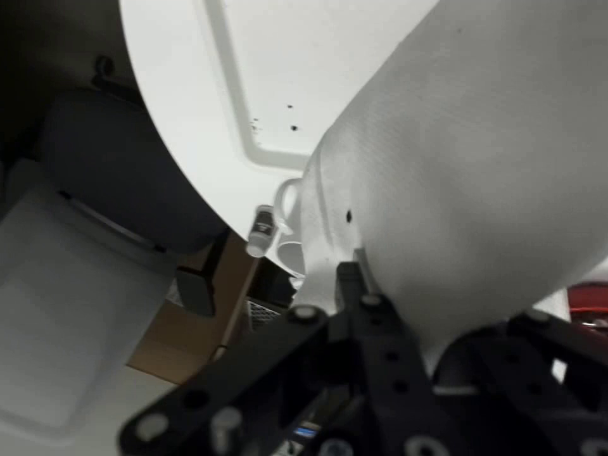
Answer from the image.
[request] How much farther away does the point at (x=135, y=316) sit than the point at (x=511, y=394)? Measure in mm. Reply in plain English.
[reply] 1093 mm.
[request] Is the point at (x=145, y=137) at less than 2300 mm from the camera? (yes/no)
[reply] yes
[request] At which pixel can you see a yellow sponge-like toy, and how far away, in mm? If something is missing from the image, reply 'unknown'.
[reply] unknown
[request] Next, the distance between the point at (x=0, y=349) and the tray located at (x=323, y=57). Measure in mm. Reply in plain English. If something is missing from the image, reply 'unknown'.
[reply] It comes to 1024 mm.
